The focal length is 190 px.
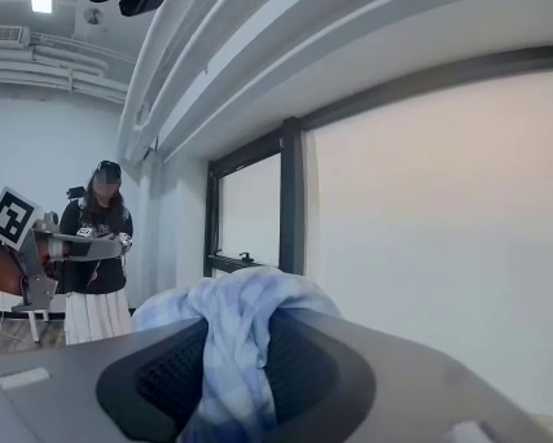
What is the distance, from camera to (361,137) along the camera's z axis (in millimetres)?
845

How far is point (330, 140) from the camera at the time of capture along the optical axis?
3.142 feet

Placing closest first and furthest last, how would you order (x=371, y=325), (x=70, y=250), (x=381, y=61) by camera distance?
(x=70, y=250) → (x=381, y=61) → (x=371, y=325)

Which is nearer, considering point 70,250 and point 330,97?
point 70,250

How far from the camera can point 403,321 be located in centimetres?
68.1

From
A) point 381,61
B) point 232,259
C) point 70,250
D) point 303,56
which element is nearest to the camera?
point 70,250

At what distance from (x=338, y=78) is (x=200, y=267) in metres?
1.603

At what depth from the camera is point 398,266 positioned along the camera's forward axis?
0.726 metres

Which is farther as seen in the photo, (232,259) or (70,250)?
(232,259)

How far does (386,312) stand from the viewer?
73.5 centimetres

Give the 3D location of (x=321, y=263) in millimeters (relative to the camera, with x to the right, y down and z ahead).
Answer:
(228, 208, 967)

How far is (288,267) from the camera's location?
0.981m

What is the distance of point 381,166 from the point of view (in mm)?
789

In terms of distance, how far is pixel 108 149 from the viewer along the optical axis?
168.7 centimetres

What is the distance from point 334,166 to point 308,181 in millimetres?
163

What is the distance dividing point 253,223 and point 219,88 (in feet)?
2.878

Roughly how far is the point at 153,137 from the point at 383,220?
1.747 m

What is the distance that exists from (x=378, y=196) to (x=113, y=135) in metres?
2.687

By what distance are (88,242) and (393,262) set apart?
36.13 inches

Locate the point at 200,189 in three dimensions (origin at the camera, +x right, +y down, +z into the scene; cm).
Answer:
(-65.4, -27.8, 158.1)

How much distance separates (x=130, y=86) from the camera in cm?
82.6

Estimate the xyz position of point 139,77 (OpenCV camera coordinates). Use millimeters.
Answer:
(-714, -805, 751)

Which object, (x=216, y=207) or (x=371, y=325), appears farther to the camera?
(x=216, y=207)
